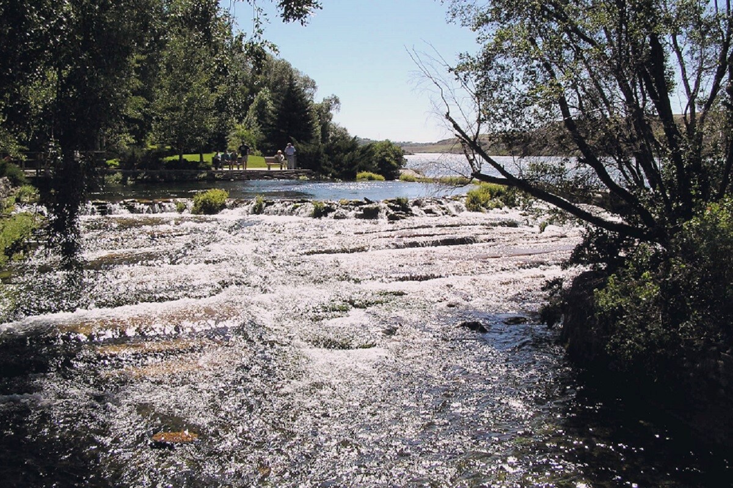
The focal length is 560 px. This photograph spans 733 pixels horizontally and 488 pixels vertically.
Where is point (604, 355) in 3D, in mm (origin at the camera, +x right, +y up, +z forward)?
(3359, -1574, 7863)

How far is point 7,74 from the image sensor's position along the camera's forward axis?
732 centimetres

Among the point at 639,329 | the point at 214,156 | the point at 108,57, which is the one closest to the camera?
the point at 639,329

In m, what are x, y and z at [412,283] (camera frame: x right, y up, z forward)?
(1.06, -0.93, 12.92)

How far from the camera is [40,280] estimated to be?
1245cm

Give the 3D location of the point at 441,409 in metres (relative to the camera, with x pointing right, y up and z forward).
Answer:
(0.94, -2.07, 6.97)

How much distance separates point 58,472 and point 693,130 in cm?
953

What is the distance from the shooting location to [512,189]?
422 inches

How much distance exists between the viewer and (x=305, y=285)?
12.6 meters

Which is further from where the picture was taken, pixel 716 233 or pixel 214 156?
pixel 214 156

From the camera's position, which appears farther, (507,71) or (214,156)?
(214,156)

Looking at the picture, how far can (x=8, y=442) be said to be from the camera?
240 inches

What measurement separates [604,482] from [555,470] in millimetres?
457

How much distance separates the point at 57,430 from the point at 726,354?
750 centimetres

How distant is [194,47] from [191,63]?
1241 inches

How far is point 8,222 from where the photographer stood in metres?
14.9

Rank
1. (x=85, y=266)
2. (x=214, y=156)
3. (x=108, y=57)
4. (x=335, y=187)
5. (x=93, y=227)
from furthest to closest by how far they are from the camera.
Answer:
(x=214, y=156) > (x=335, y=187) > (x=93, y=227) > (x=85, y=266) > (x=108, y=57)

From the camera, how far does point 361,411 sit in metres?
6.88

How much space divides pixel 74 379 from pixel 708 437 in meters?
7.94

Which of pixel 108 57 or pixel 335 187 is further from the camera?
pixel 335 187

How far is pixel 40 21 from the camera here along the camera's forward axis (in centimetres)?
725

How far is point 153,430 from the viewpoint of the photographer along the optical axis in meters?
6.36

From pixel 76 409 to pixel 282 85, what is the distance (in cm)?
5646
